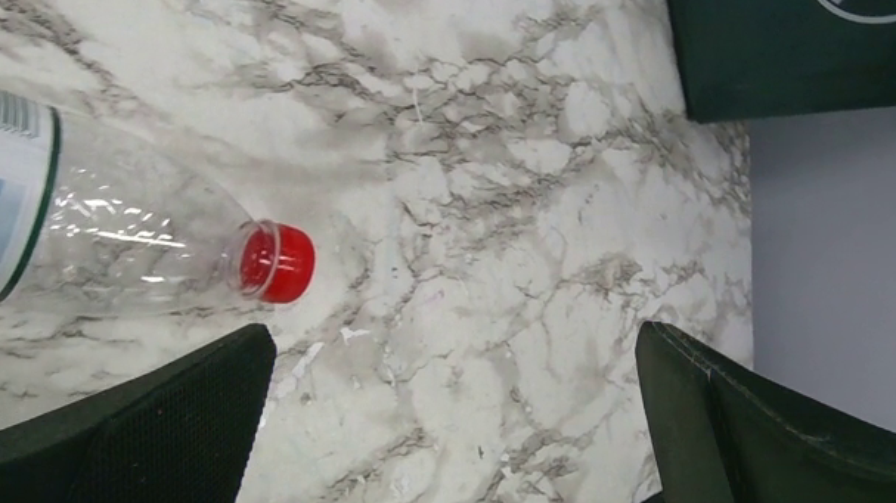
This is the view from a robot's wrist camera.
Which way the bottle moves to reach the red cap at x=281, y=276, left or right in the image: right.
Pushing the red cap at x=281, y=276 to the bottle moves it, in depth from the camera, closer
